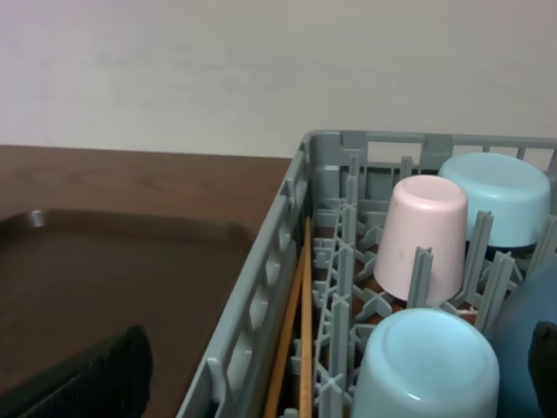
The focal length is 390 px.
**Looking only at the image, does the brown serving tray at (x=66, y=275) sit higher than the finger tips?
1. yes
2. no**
1

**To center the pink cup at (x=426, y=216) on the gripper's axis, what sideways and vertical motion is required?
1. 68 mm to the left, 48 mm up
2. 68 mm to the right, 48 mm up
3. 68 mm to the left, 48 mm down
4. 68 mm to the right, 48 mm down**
4

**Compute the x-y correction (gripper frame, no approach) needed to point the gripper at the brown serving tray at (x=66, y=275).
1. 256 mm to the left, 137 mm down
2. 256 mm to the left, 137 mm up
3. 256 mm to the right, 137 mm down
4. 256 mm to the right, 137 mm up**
1

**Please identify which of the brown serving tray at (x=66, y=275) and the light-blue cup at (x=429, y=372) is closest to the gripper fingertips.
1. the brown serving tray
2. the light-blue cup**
2

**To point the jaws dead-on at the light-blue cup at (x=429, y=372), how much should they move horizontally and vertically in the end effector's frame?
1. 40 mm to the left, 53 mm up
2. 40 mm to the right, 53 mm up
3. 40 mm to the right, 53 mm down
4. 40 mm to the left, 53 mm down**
3

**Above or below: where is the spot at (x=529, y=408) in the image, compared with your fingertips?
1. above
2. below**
2

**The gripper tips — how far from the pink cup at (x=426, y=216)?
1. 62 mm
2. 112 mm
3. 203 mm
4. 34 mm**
3

